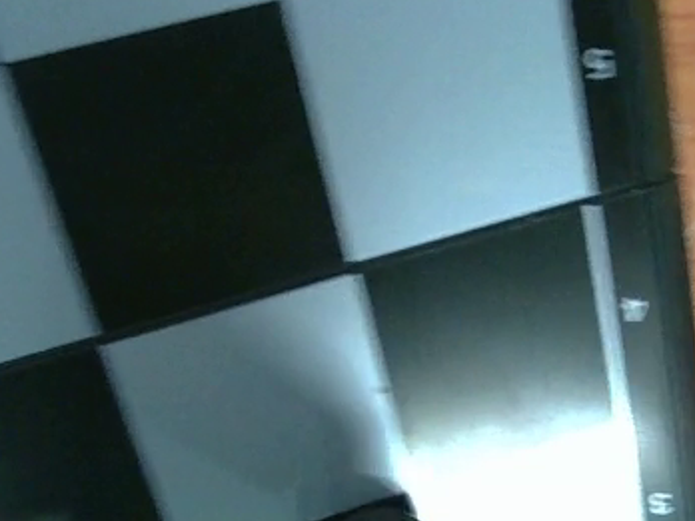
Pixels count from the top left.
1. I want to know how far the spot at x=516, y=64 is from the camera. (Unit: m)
0.096 metres
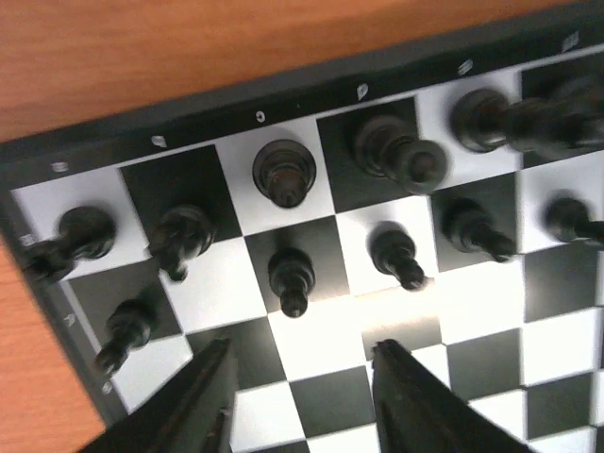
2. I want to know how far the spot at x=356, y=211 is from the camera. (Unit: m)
0.123 metres
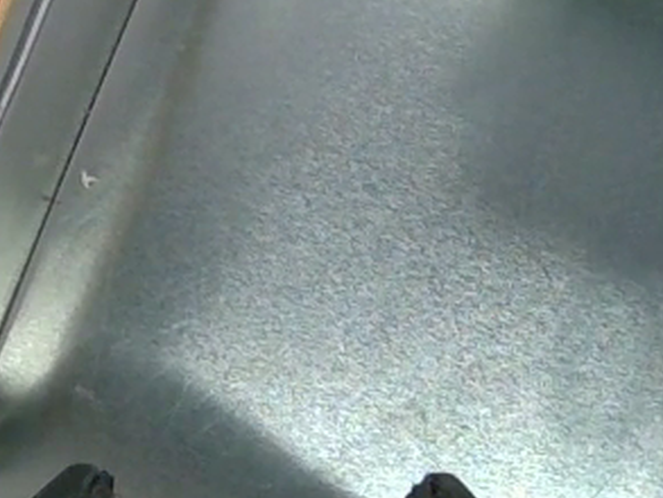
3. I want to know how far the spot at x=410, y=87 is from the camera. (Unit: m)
0.200 metres
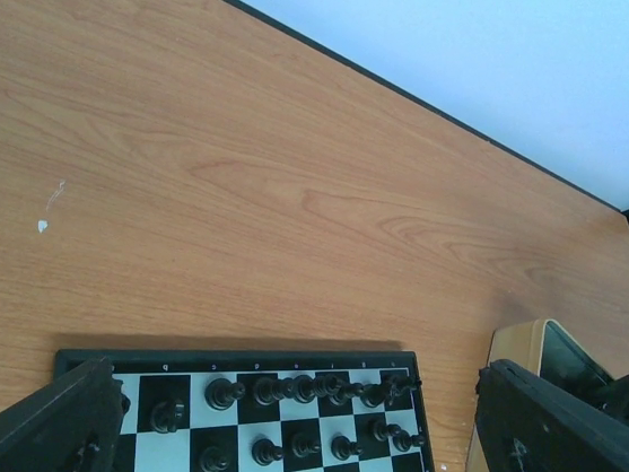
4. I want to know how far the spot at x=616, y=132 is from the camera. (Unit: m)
0.668 metres
